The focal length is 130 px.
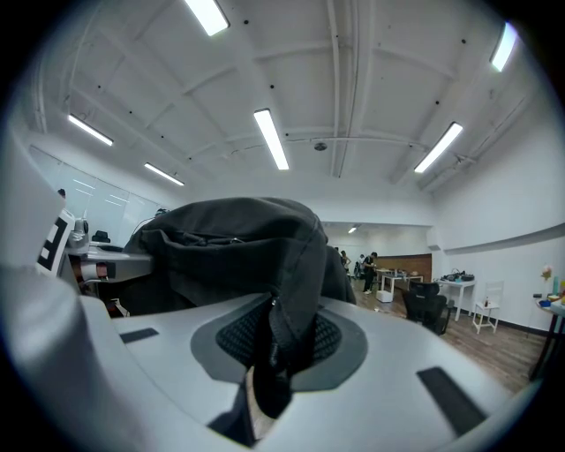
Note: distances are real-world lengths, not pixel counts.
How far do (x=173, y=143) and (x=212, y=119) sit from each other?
1.589 meters

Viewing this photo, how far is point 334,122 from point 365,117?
1.900ft

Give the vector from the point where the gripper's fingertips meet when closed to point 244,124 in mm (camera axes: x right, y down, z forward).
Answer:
(-846, -2192, 2193)

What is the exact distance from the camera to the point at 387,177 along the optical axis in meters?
2.998

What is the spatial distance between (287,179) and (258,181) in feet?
2.967

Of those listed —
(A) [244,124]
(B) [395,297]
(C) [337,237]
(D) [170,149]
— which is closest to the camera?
(A) [244,124]

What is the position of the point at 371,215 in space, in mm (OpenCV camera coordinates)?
(2155, -293, 2983)

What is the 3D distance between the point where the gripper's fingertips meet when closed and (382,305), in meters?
4.438

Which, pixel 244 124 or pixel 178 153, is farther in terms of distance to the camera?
pixel 178 153

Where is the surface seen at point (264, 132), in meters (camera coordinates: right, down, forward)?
(-0.280, -1.283, 1.565)

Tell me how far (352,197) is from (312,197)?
3.488 feet

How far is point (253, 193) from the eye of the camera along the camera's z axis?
3.822 metres

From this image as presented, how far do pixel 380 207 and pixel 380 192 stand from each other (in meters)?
0.436

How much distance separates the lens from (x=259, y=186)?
3825mm

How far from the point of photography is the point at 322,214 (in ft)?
10.679

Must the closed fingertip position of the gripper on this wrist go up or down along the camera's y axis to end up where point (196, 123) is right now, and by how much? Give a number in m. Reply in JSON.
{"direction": "up", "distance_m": 2.349}

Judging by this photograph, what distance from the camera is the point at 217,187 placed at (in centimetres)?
421.3

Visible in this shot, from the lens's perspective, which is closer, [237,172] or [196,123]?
[196,123]

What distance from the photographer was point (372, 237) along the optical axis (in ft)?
16.538

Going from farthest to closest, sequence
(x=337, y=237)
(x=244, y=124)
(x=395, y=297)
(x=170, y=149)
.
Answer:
(x=337, y=237) → (x=395, y=297) → (x=170, y=149) → (x=244, y=124)

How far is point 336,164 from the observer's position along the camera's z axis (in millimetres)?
3001

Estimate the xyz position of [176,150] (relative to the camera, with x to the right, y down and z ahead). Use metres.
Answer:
(-3.140, -2.223, 2.871)

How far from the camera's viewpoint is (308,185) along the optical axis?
137.91 inches

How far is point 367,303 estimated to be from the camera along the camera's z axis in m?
3.170

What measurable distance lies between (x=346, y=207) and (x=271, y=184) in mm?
2177

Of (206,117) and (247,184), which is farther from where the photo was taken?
(247,184)

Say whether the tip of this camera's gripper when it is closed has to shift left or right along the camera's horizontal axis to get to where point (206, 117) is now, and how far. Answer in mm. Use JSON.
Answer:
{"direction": "left", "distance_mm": 1636}
